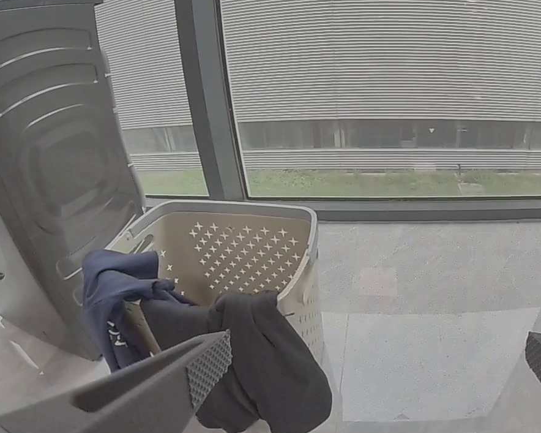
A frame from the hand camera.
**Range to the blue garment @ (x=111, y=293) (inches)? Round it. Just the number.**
19

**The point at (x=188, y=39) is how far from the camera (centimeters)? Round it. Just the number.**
91

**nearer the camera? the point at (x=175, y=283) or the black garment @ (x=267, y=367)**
black garment @ (x=267, y=367)

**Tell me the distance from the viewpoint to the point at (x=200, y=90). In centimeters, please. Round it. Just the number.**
99

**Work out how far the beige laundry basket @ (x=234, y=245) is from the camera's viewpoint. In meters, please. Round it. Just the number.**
0.73

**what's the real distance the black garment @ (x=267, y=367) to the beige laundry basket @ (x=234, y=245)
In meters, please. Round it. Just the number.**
0.34

